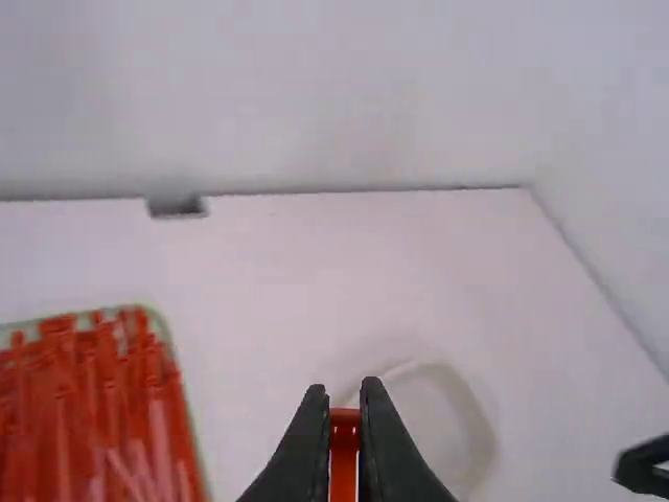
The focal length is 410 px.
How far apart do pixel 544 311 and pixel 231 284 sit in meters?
0.55

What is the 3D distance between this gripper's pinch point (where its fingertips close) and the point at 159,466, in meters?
0.29

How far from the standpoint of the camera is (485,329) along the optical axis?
23.85 inches

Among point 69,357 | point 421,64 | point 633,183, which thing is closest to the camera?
point 69,357

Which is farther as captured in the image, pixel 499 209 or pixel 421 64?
pixel 499 209

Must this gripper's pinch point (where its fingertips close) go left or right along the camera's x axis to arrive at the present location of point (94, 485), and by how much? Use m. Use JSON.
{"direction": "left", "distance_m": 0.178}

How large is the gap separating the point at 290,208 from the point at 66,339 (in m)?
0.30

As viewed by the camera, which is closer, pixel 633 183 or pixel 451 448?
pixel 451 448

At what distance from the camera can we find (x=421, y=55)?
0.48m

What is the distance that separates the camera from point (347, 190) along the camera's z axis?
65.1 cm

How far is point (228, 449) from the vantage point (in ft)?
1.16

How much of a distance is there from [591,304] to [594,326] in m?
0.06

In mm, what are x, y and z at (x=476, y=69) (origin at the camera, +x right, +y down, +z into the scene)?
(177, -248, 541)

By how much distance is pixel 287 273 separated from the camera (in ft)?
1.61

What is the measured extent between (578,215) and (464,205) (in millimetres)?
304

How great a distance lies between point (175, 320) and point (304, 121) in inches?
10.54

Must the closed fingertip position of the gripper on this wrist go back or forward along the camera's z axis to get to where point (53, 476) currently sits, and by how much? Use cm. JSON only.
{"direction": "forward", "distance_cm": 18.5}

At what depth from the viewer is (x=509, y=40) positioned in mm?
520

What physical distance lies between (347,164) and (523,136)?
0.38 m

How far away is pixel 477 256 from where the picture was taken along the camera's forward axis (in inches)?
27.63

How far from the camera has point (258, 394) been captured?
15.44 inches

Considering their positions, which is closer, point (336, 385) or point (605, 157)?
point (336, 385)

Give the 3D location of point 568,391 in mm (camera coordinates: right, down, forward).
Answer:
(344, 209, 619)

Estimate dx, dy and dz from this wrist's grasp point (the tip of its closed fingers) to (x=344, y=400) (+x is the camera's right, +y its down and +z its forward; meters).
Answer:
(0.000, 0.119, 0.338)

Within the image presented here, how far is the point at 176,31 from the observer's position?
334mm

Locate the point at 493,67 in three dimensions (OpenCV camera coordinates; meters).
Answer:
(0.205, -0.256, 0.554)

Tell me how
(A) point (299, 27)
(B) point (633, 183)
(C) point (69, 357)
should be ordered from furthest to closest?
(B) point (633, 183) > (A) point (299, 27) > (C) point (69, 357)
